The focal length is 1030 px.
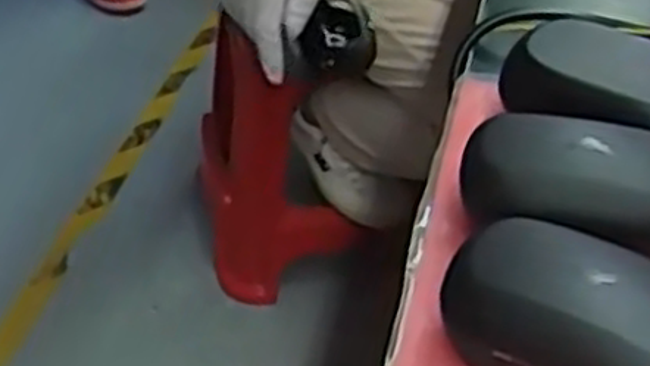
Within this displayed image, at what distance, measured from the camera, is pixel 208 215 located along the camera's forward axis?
1.401 meters

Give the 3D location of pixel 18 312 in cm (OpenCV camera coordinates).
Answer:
(-39.6, 16.7, 137.5)

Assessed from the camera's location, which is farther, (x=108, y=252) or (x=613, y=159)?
(x=108, y=252)

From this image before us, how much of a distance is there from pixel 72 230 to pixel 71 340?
19.9cm

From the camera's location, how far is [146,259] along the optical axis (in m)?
1.437

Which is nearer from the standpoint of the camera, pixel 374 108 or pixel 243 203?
pixel 374 108

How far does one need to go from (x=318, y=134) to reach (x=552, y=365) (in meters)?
0.979

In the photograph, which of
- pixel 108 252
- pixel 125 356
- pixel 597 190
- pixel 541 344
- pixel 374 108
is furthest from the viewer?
pixel 108 252

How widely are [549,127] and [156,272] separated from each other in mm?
1095

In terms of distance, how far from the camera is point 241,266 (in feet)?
4.531

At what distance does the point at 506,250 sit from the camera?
0.322 metres

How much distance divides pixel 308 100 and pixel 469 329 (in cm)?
93.2

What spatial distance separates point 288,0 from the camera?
678 mm

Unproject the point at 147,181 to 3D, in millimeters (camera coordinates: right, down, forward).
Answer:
(-261, -3, 1544)

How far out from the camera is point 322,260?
1.333 metres

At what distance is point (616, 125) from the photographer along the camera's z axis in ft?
1.230

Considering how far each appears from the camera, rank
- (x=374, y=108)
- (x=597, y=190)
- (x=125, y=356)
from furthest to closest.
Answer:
1. (x=125, y=356)
2. (x=374, y=108)
3. (x=597, y=190)

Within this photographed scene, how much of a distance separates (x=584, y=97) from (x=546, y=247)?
99 millimetres

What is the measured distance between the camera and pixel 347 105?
1.164 meters

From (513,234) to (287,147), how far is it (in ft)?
3.260

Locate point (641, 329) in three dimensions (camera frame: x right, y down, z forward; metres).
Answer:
(0.091, 0.042, 0.296)

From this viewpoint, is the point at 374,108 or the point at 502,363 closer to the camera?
the point at 502,363

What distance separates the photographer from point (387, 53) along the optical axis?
3.414 feet
